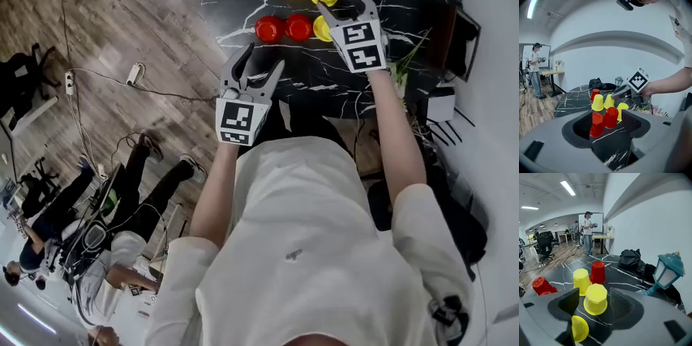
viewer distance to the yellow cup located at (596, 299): 9.7cm
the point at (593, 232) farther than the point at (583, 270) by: 232.1cm
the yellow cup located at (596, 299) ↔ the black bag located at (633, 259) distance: 29.5cm
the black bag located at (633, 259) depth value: 32.0cm
